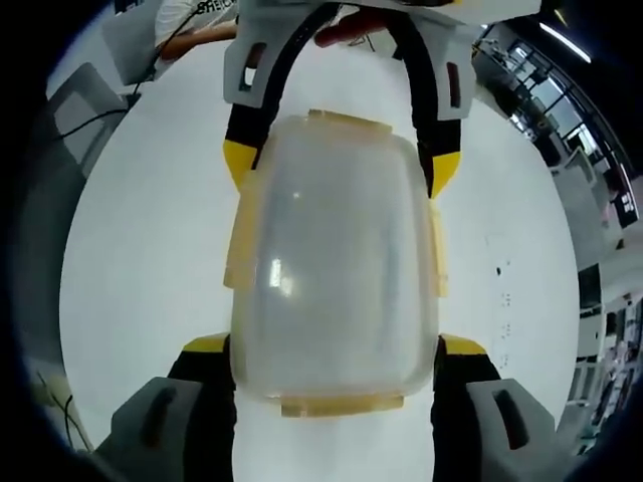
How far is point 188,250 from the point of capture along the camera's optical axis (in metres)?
0.153

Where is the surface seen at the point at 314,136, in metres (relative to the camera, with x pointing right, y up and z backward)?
(-0.010, 0.081, -0.144)

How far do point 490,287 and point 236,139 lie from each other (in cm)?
29.2

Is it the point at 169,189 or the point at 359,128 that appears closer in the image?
the point at 359,128

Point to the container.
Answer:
(337,272)

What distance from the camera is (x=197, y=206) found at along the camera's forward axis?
16.6 cm

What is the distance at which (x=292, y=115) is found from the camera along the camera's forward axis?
0.217 metres

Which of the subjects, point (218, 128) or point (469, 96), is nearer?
point (469, 96)

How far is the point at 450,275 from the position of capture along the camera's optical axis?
7.68 inches

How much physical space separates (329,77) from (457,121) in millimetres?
269

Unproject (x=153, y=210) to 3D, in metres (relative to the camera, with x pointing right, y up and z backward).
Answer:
(-0.173, 0.033, -0.155)

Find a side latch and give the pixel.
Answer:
[239,250]

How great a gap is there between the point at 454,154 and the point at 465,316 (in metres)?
0.170

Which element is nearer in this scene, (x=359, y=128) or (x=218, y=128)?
(x=359, y=128)

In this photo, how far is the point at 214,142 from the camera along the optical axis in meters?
0.188

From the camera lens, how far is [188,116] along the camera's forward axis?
0.635 feet

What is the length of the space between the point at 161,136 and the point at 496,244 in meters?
0.464

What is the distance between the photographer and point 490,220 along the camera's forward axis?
237 mm

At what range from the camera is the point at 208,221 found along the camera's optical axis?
0.164 metres

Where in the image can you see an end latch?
(342, 405)
